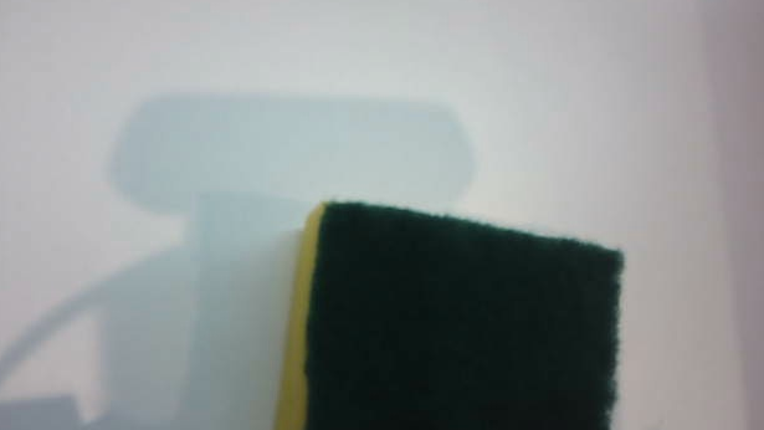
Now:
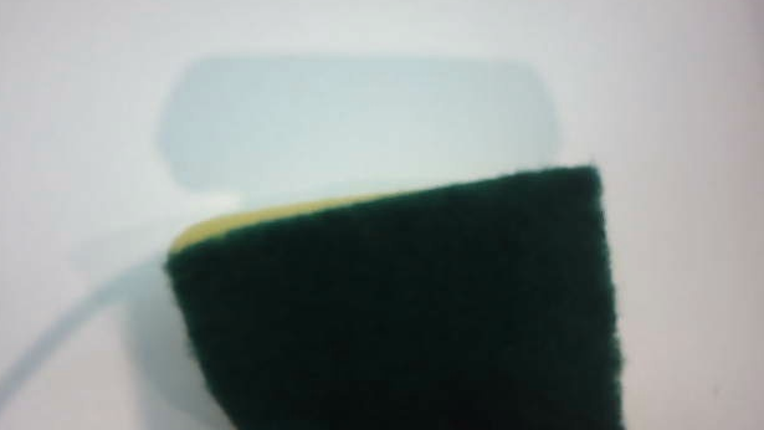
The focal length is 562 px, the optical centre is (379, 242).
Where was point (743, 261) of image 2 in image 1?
[692, 338]
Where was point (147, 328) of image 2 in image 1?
[249, 325]
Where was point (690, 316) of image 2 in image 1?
[650, 374]
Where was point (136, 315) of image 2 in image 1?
[242, 313]
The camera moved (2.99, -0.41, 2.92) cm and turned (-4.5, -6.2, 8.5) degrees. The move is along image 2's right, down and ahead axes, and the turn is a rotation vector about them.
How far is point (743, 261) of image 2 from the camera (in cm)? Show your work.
In image 1: (692, 338)
Lens distortion: small
With the camera's turn undone = (692, 338) rotated by (4.5, 6.2, -8.5) degrees = (783, 244)
Parallax in x = 783 - 743 = 40 px
Pixels from centre = 783 - 379 = 404 px
Depth = (focal length * move right - pixels from centre * move ahead) / parallax = (562 * 2.99 - 404 * 2.92) / 40 = (1680.38 - 1179.68) / 40 = 500.7 / 40 = 12.5 cm
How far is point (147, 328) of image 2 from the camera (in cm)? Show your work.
In image 1: (249, 325)
Lens distortion: small
With the camera's turn undone = (249, 325) rotated by (4.5, 6.2, -8.5) degrees = (322, 293)
Parallax in x = 322 - 147 = 175 px
Pixels from centre = 322 - 379 = -57 px
Depth = (focal length * move right - pixels from centre * move ahead) / parallax = (562 * 2.99 - (-57) * 2.92) / 175 = (1680.38 - (-166.44)) / 175 = 1846.82 / 175 = 10.6 cm
